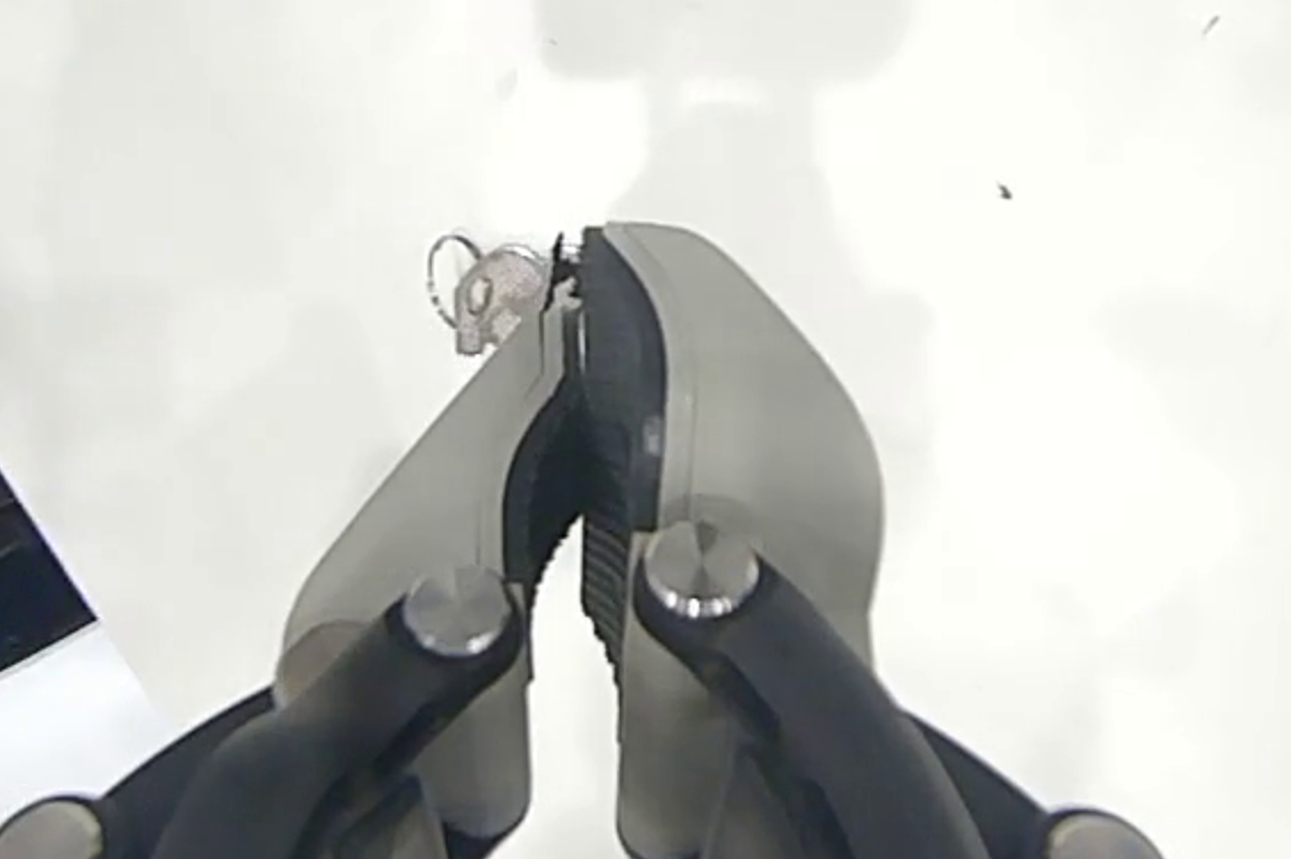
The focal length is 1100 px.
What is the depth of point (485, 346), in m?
0.238
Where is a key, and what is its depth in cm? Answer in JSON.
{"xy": [474, 293], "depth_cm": 23.5}
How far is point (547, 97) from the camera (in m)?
0.223
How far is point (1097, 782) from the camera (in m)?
0.248
